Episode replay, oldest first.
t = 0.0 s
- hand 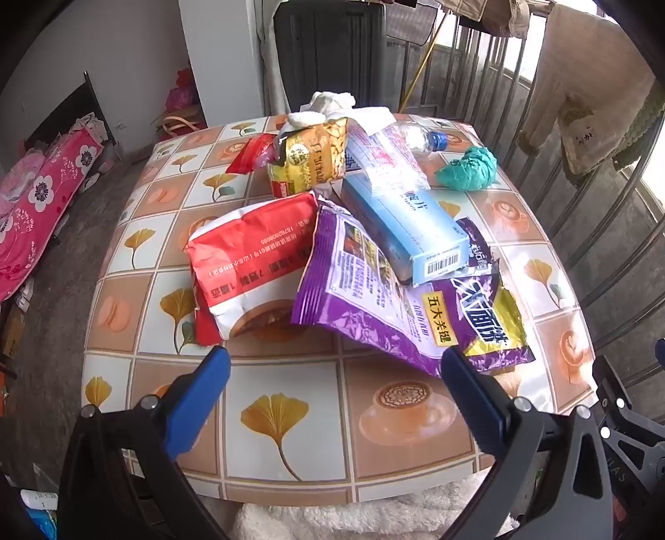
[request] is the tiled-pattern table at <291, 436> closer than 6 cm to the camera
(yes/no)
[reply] No.
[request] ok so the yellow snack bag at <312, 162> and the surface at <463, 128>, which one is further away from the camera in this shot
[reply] surface at <463, 128>
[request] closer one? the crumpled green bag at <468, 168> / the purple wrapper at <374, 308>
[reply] purple wrapper
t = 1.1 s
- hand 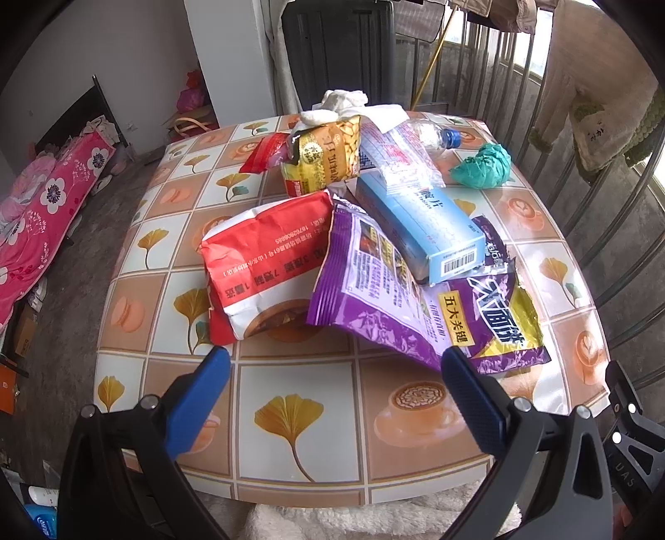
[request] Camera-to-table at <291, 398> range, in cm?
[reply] 16.9
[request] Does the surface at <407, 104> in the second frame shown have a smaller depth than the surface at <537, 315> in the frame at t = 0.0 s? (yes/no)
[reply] No.
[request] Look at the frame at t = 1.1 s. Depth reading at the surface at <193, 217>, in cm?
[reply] 28.2
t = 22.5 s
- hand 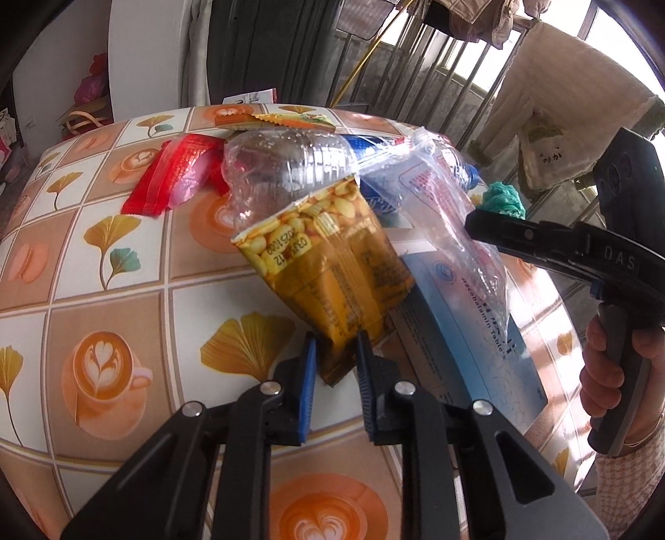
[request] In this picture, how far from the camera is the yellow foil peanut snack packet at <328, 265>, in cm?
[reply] 10.6
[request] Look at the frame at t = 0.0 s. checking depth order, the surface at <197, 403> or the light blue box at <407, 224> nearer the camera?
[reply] surface at <197, 403>
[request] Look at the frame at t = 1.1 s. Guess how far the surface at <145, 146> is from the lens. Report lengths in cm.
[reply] 146.9
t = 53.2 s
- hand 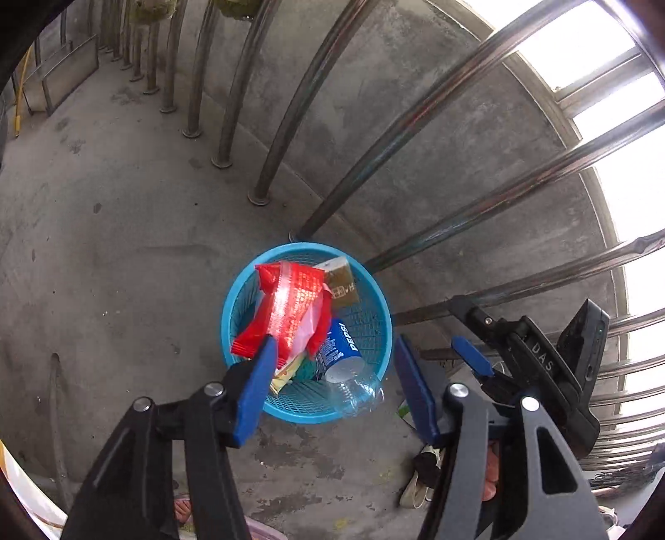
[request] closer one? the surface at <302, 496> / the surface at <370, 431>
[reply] surface at <302, 496>
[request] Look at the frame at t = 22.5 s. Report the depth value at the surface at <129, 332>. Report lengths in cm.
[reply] 10.0
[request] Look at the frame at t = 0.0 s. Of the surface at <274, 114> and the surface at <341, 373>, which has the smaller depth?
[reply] surface at <341, 373>
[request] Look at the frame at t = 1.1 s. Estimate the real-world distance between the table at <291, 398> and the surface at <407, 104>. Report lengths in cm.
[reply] 177.3
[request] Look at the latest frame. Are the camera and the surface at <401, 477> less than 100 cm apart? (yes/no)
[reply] Yes.
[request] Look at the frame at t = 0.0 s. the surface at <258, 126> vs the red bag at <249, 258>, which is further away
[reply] surface at <258, 126>
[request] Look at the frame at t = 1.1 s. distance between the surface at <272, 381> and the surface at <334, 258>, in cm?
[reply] 10.6
